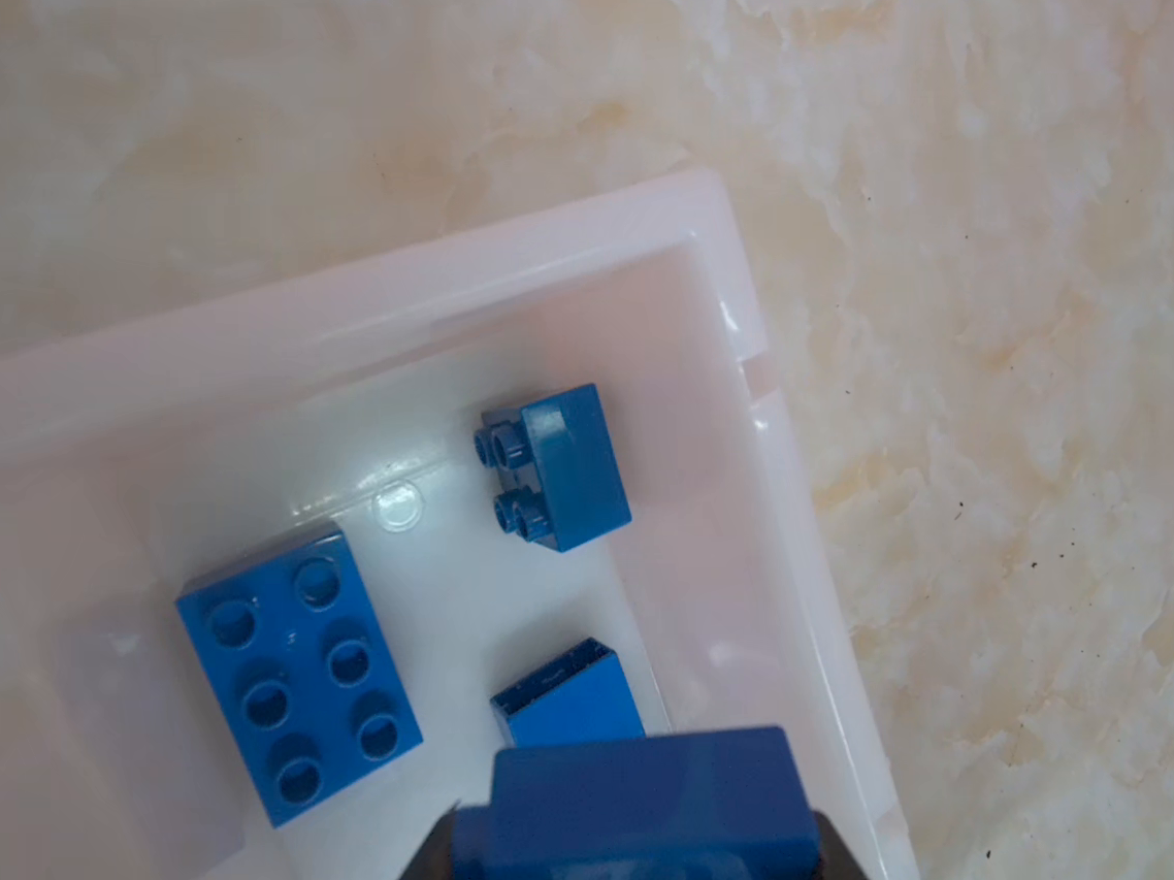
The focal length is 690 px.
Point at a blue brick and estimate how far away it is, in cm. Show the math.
Pixel: (284, 630)
Edge pixels: (252, 553), (351, 782)
Size in the image = sqrt((351 - 252)^2 + (782 - 553)^2) = 249 px
True size ≈ 4.9 cm
Depth = focal length * true size / size in the image = 690 * 4.9 / 249 = 13.6 cm
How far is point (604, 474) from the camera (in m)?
0.159
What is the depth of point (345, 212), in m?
0.165
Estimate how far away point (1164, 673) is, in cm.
32.9
